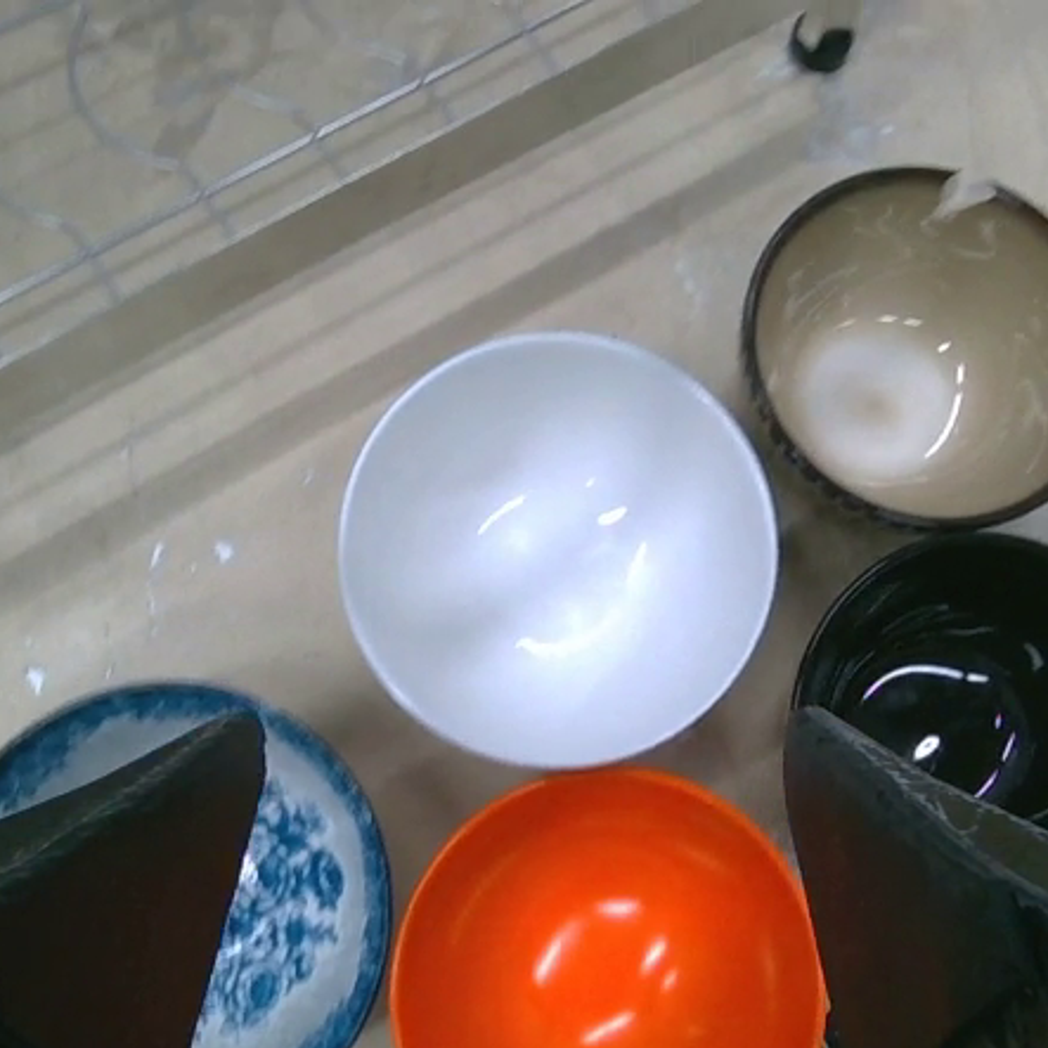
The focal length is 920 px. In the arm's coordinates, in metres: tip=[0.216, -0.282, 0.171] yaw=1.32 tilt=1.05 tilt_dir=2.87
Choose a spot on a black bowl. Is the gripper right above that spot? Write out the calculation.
Black bowl: at (990, 656)
Going straight down, the gripper lands at: (525, 750)
Offset right in the image ≈ 0.147 m
Offset up in the image ≈ 0.030 m
Image right, in the arm's axes = (cos(yaw), sin(yaw)) = (cos(1.32), sin(1.32)) = (0.248, 0.969)
Image up, in the arm's axes = (-sin(yaw), cos(yaw)) = (-0.969, 0.248)
Move = offset right × image right + offset up × image up = 0.147 × (0.248, 0.969) + 0.030 × (-0.969, 0.248) = (0.007, 0.150) m
Goal = tip + move = (0.216, -0.282) + (0.007, 0.150) = (0.223, -0.132) m
Length of the move = √(0.007² + 0.150²) = 0.150 m
Lined up (within 0.02 m)? 0.150 ≥ 0.02, so no
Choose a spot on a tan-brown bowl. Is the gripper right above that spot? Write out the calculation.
Tan-brown bowl: at (930, 344)
Going straight down, the gripper lands at: (525, 750)
Offset right in the image ≈ 0.139 m
Offset up in the image ≈ 0.140 m
Image right, in the arm's axes = (cos(yaw), sin(yaw)) = (cos(1.32), sin(1.32)) = (0.248, 0.969)
Image up, in the arm's axes = (-sin(yaw), cos(yaw)) = (-0.969, 0.248)
Move = offset right × image right + offset up × image up = 0.139 × (0.248, 0.969) + 0.140 × (-0.969, 0.248) = (-0.101, 0.169) m
Goal = tip + move = (0.216, -0.282) + (-0.101, 0.169) = (0.115, -0.113) m
Length of the move = √((-0.101)² + 0.169²) = 0.197 m
Lined up (within 0.02 m)? 0.197 ≥ 0.02, so no
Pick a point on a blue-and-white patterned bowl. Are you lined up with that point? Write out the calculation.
Blue-and-white patterned bowl: at (301, 964)
Going straight down, the gripper lands at: (525, 750)
Offset right in the image ≈ -0.065 m
Offset up in the image ≈ -0.060 m
Image right, in the arm's axes = (cos(yaw), sin(yaw)) = (cos(1.32), sin(1.32)) = (0.248, 0.969)
Image up, in the arm's axes = (-sin(yaw), cos(yaw)) = (-0.969, 0.248)
Move = offset right × image right + offset up × image up = -0.065 × (0.248, 0.969) + (-0.060) × (-0.969, 0.248) = (0.042, -0.078) m
Goal = tip + move = (0.216, -0.282) + (0.042, -0.078) = (0.258, -0.360) m
Length of the move = √(0.042² + (-0.078)²) = 0.089 m
Lined up (within 0.02 m)? 0.089 ≥ 0.02, so no
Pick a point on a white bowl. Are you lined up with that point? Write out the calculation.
White bowl: at (557, 519)
Going straight down, the gripper lands at: (525, 750)
Offset right in the image ≈ 0.009 m
Offset up in the image ≈ 0.077 m
Image right, in the arm's axes = (cos(yaw), sin(yaw)) = (cos(1.32), sin(1.32)) = (0.248, 0.969)
Image up, in the arm's axes = (-sin(yaw), cos(yaw)) = (-0.969, 0.248)
Move = offset right × image right + offset up × image up = 0.009 × (0.248, 0.969) + 0.077 × (-0.969, 0.248) = (-0.072, 0.028) m
Goal = tip + move = (0.216, -0.282) + (-0.072, 0.028) = (0.144, -0.254) m
Length of the move = √((-0.072)² + 0.028²) = 0.077 m
Lined up (within 0.02 m)? 0.077 ≥ 0.02, so no
